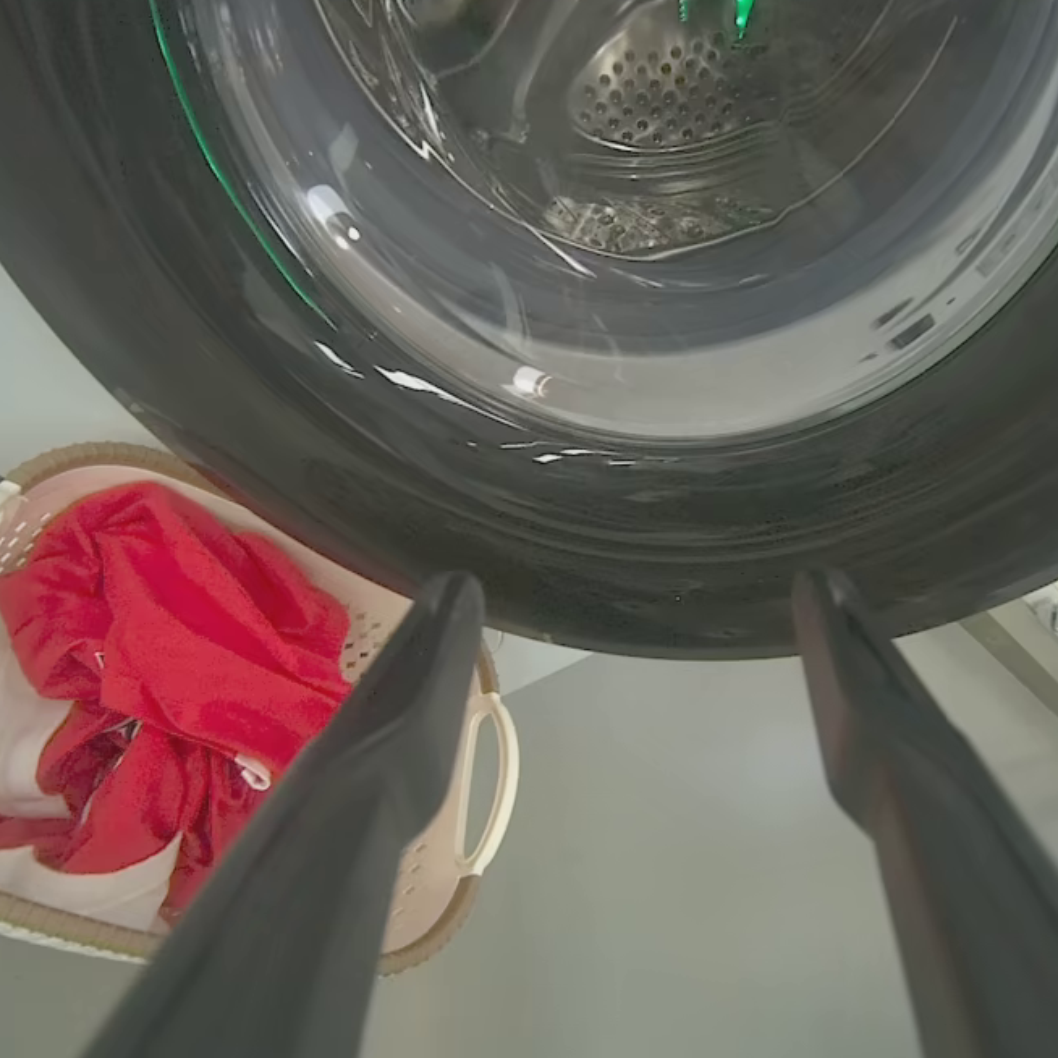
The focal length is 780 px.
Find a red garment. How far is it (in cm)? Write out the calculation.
Pixel: (178, 631)
Opposite edges: (89, 873), (211, 514)
Span in pixels = √((211 − 89)² + (873 − 514)²) = 379 px
Real span ≈ 17.6 cm
Depth = focal length × real span ÷ span in pixels = 780 × 17.6 ÷ 379 = 36.2 cm
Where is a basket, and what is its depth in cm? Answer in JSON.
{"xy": [21, 502], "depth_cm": 36.0}
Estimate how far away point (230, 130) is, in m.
0.283
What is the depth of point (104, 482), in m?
0.403
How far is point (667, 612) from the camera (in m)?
0.331
